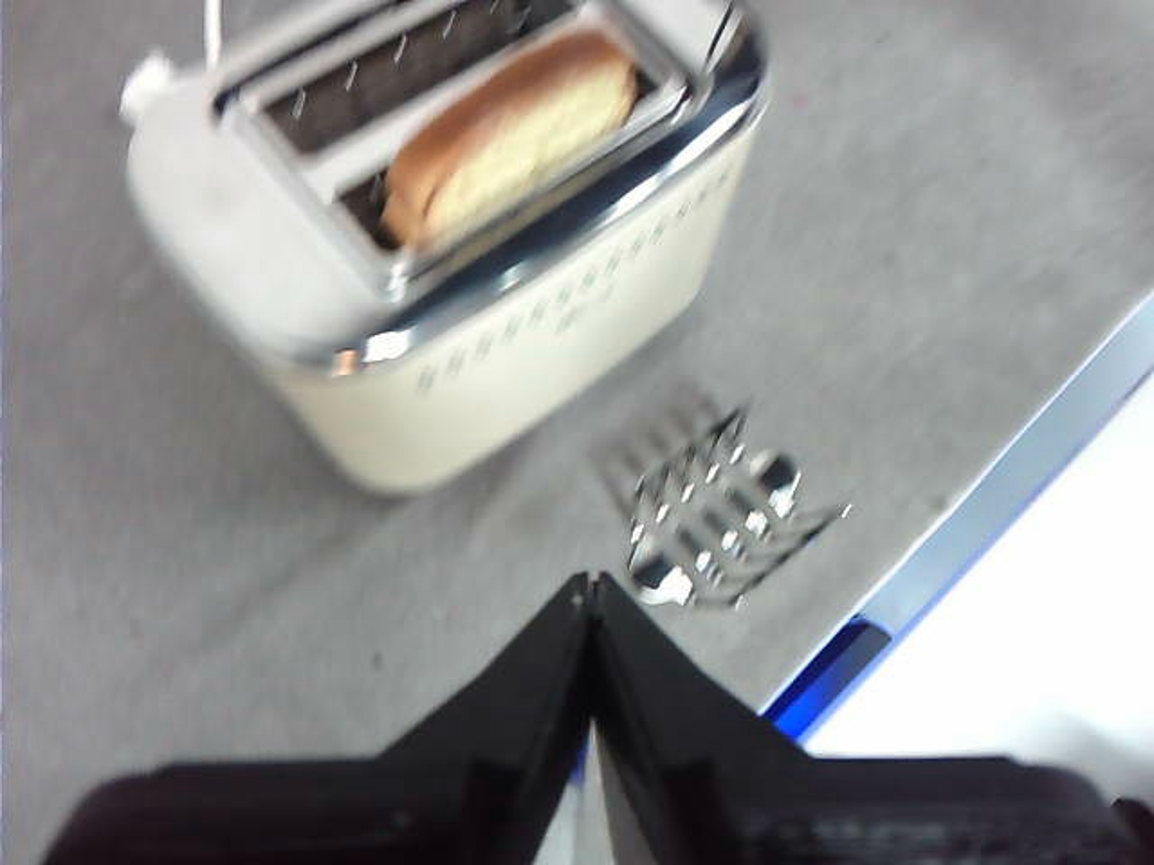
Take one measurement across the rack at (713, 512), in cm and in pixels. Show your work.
True size: about 8.5 cm
Edges: (664, 461), (765, 578)
Apparent size = sqrt((765 - 664)^2 + (578 - 461)^2) = 155 px
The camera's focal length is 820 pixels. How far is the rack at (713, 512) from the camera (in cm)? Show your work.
Depth = focal length * true size / apparent size = 820 * 8.5 / 155 = 45.0 cm
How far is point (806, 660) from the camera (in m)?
0.43
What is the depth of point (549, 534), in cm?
45.0
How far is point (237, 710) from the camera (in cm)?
41.2
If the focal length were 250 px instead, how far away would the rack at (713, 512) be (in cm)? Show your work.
Depth = focal length * true size / apparent size = 250 * 8.5 / 155 = 13.7 cm
